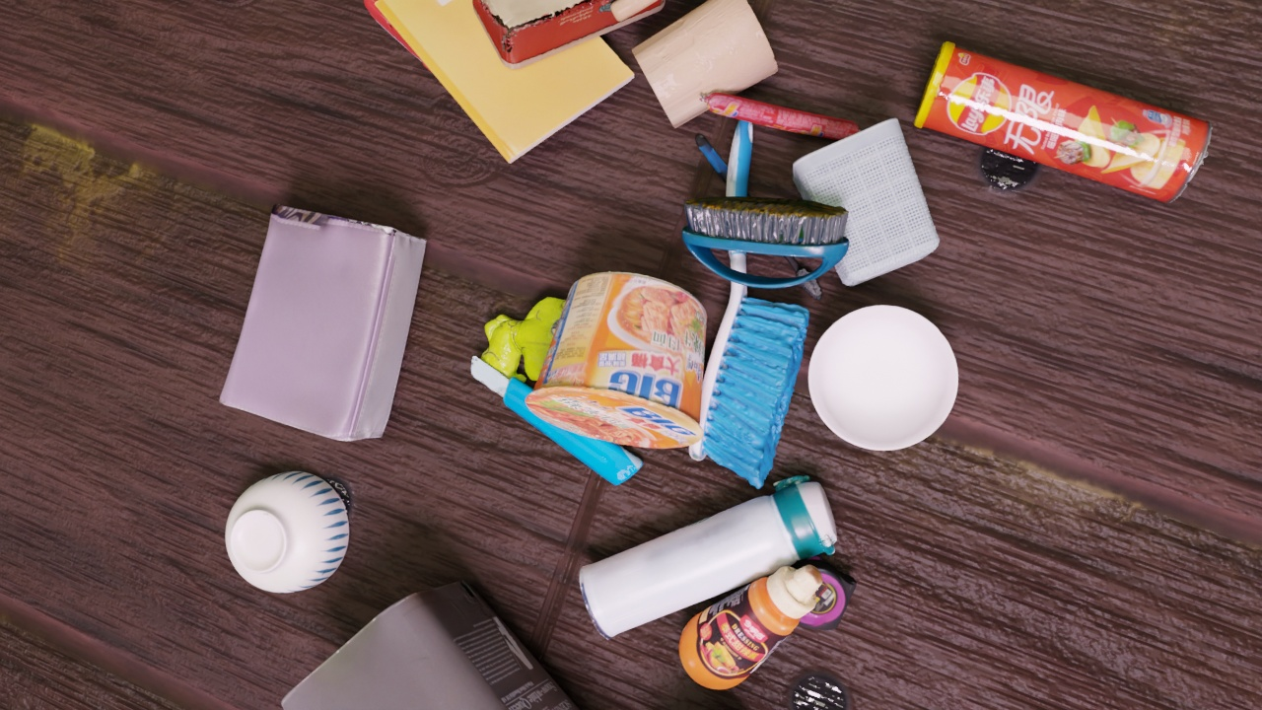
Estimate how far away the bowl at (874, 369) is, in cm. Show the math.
Opposite edges: (807, 378), (959, 378)
Real span across the line of sight ~ 12.8 cm
Span in pixels = 959 - 807 = 152 px
Focal length ~ 900 px
Depth = focal length * real span / span in pixels = 900 * 12.8 / 152 = 75.8 cm
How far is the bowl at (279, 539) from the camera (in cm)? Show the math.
Opposite edges: (224, 532), (349, 532)
Real span across the line of sight ~ 11.9 cm
Span in pixels = 349 - 224 = 125 px
Depth = focal length * real span / span in pixels = 900 * 11.9 / 125 = 85.7 cm
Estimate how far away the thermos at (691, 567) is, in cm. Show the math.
Opposite edges: (583, 601), (830, 506)
Real span across the line of sight ~ 23.1 cm
Span in pixels = sqrt((830 - 583)**2 + (601 - 506)**2) = 265 px
Depth = focal length * real span / span in pixels = 900 * 23.1 / 265 = 78.5 cm
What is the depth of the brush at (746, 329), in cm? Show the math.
Opposite edges: (748, 123), (702, 460)
Real span across the line of sight ~ 29.6 cm
Span in pixels = sqrt((748 - 702)**2 + (460 - 123)**2) = 340 px
Depth = focal length * real span / span in pixels = 900 * 29.6 / 340 = 78.4 cm
